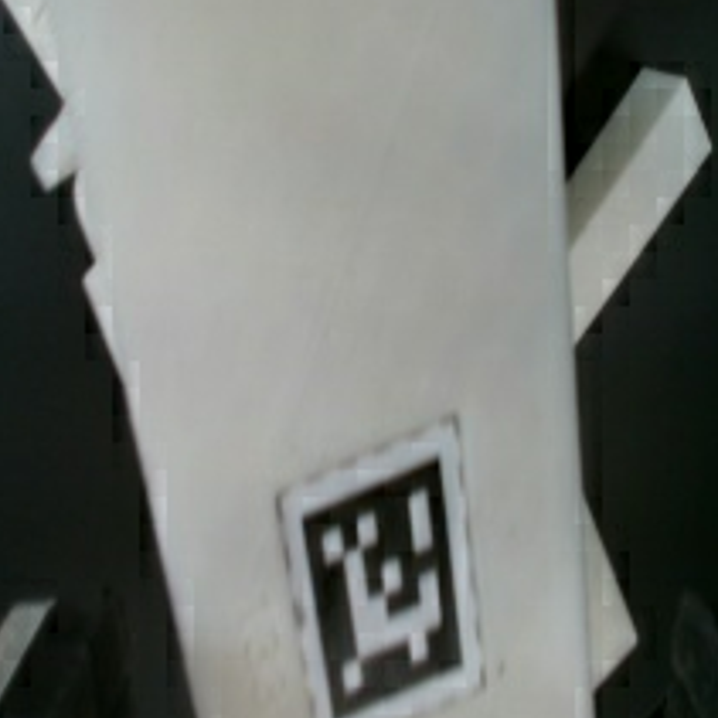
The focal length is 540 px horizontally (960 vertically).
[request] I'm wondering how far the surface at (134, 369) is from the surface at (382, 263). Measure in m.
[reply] That's roughly 0.032 metres.
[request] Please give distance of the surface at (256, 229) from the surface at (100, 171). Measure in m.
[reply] 0.018 metres or so.
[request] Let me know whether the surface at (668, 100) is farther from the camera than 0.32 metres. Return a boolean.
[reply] false
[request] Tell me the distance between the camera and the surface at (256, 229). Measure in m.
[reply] 0.065 metres, roughly.
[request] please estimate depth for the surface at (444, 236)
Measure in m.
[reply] Approximately 0.067 metres.
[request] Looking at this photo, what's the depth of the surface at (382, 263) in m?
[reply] Looks like 0.067 metres.
